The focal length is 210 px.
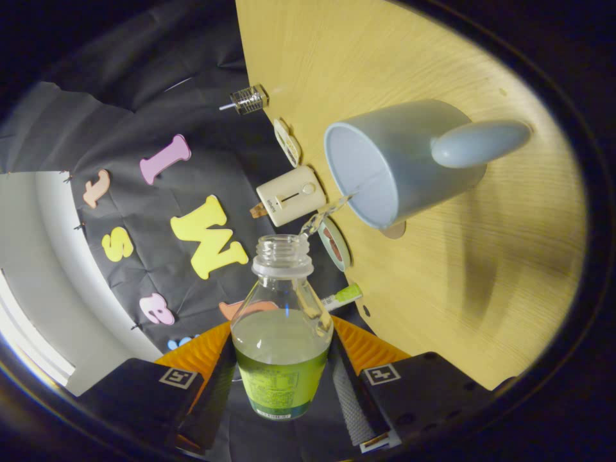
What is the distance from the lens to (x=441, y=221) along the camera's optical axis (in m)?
0.169

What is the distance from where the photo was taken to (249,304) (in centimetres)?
10.6

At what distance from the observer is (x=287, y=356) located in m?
0.089

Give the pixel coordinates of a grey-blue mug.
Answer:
[399, 160]

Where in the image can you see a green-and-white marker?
(341,296)

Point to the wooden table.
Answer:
(482,269)

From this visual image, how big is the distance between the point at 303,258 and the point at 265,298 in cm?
3.2

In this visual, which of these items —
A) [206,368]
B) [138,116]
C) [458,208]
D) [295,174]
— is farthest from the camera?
[138,116]

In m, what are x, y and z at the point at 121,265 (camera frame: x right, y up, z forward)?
(-1.020, -0.216, 0.775)

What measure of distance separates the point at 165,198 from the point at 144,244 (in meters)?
0.291

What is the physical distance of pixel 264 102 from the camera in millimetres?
471

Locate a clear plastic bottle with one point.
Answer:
(281, 308)

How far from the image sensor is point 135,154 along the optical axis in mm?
694

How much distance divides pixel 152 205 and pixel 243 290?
0.650 metres

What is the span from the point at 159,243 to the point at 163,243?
24 millimetres

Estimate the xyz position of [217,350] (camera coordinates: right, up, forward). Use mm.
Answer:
(-46, -74, 84)

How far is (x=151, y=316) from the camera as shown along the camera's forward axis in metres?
0.822

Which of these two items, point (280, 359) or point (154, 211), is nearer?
point (280, 359)

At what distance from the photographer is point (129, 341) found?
0.863m

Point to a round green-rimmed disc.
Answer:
[335,244]

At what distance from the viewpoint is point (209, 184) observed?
0.780 metres

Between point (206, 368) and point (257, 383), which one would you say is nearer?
point (206, 368)
